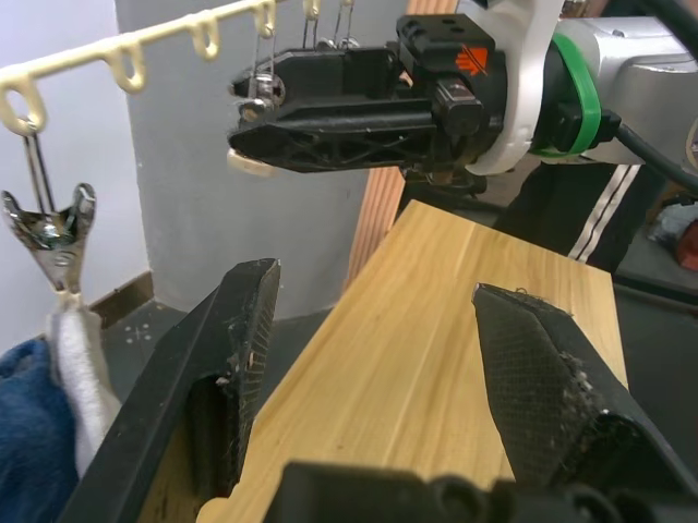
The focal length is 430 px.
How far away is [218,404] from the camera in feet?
0.207

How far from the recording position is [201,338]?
0.067 metres

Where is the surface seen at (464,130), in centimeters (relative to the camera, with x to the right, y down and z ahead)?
(4.0, -4.5, 14.8)

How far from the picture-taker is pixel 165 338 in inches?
2.69

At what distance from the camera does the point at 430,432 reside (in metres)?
0.342

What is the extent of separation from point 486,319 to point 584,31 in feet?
0.475

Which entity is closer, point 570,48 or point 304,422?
point 570,48

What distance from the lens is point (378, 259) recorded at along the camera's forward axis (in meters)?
0.516

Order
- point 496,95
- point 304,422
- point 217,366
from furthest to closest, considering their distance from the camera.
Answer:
point 304,422 > point 496,95 > point 217,366

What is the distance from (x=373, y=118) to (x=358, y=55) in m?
0.051

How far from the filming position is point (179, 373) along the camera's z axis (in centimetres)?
6.2

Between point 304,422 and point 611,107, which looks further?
point 304,422

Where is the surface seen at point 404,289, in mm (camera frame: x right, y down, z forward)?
(61, 32, 475)

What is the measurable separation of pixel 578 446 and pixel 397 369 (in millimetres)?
336

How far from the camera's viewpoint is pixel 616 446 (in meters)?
0.060

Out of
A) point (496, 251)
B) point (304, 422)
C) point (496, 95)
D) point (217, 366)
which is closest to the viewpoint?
point (217, 366)

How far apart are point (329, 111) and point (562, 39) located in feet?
0.328

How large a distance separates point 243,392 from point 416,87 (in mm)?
135

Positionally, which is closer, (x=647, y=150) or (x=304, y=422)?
(x=647, y=150)

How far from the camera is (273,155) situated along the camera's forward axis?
14.9 cm

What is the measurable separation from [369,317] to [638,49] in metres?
0.321

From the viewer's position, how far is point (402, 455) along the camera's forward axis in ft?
1.067

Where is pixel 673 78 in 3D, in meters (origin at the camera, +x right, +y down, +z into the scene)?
(0.130, -0.073, 0.169)
